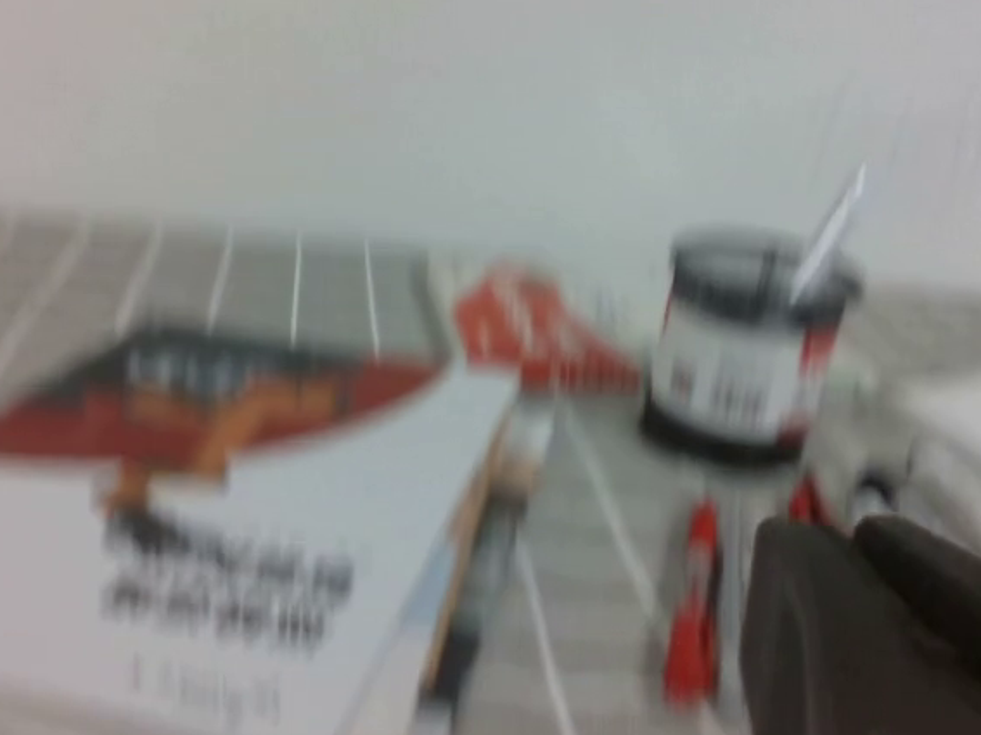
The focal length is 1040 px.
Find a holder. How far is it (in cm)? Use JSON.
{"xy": [739, 360], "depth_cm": 48.8}
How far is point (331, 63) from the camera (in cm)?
72.0
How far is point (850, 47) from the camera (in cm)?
72.9
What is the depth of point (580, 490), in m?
0.481
